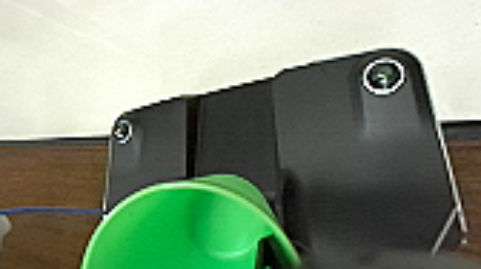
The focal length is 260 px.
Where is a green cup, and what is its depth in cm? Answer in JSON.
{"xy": [190, 230], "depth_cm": 18.1}
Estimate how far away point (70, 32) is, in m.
1.190
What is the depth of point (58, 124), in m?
1.128
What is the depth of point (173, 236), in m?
0.173
